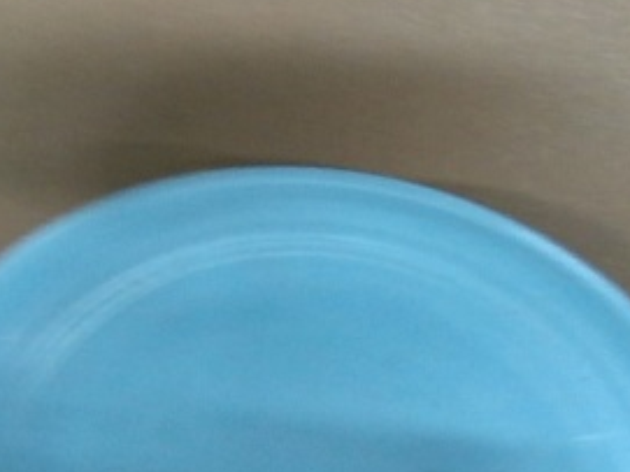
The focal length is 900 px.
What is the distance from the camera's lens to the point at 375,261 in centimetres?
19.1

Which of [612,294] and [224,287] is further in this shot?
[224,287]

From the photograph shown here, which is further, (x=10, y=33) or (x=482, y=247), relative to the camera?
(x=10, y=33)

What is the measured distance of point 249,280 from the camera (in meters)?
0.197

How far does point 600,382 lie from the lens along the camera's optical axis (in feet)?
0.617

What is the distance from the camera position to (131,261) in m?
0.191

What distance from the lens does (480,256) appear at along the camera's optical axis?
182 mm

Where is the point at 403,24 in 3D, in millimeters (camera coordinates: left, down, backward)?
(-18, -43, -189)

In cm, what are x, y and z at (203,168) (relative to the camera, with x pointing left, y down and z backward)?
(2.4, -1.4, -20.0)

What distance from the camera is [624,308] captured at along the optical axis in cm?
17.0

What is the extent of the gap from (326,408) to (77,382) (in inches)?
2.24

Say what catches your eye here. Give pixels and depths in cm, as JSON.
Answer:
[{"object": "blue plate", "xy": [182, 370], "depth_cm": 20.4}]

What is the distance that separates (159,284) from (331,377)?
43 millimetres

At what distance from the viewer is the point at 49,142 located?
203 millimetres

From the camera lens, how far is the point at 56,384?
20.4cm
